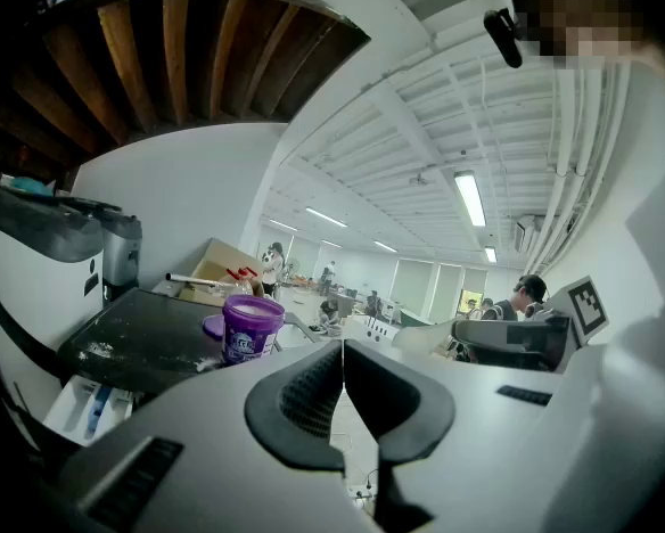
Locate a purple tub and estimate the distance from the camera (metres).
(252,327), 0.37 m
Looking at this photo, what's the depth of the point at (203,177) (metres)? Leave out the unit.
1.20
